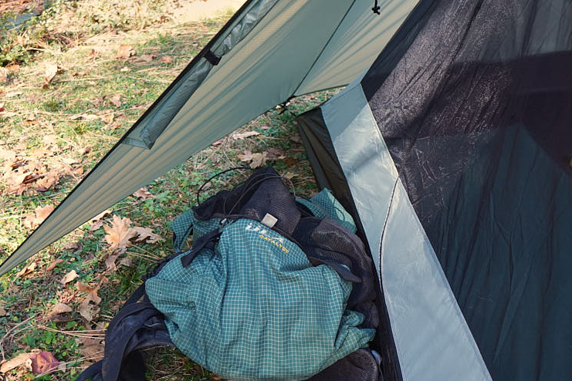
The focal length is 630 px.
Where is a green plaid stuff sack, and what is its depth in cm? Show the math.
Pixel: (266, 284)
Edges: (146, 281), (372, 288)
Apparent size = sqrt((372 - 146)^2 + (288 - 281)^2) = 226 px
True size: about 35.1 cm
Depth = focal length * true size / apparent size = 630 * 35.1 / 226 = 97.8 cm
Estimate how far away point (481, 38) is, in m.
0.85
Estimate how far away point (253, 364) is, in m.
0.91
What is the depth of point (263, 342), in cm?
92.0
